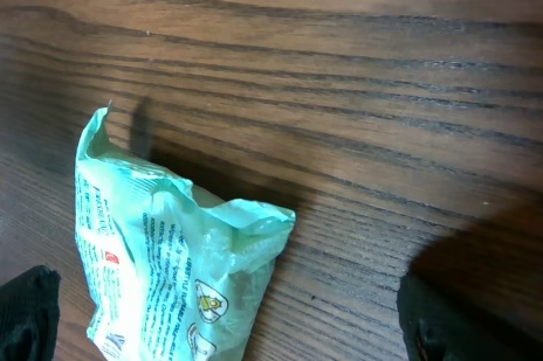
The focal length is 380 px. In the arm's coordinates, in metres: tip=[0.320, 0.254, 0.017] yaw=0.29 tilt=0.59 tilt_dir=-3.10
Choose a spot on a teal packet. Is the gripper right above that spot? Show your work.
Teal packet: pixel (179, 248)
Where the gripper would land: (262, 263)
Offset right in the picture ~ -0.023 m
Offset up in the picture ~ 0.001 m
Picture right, in the arm's axes = (cos(yaw), sin(yaw)) = (cos(0.29), sin(0.29)) = (0.958, 0.286)
Picture up, in the arm's axes = (-sin(yaw), cos(yaw)) = (-0.286, 0.958)
Move = offset right * picture right + offset up * picture up = -0.023 * (0.958, 0.286) + 0.001 * (-0.286, 0.958) = (-0.022, -0.006) m
Goal = tip + move = (0.320, 0.254) + (-0.022, -0.006) = (0.298, 0.248) m
Length of the move = sqrt((-0.022)**2 + (-0.006)**2) = 0.023 m
Lined up (within 0.02 m)? 0.023 >= 0.02, so no
